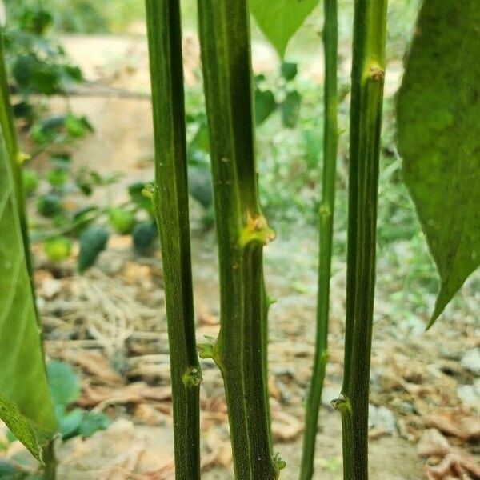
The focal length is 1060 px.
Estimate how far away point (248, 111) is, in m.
0.593
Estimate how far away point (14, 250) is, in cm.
63.1
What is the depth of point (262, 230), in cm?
59.7
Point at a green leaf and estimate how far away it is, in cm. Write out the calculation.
Pixel: (91, 246)
Endpoints: (80, 272), (100, 226)
Size in the image = √((100 - 80)² + (272 - 226)²) = 50 px
Actual size ≈ 5.5 cm
Depth = focal length · actual size / size in the image = 1060 · 5.5 / 50 = 116.6 cm
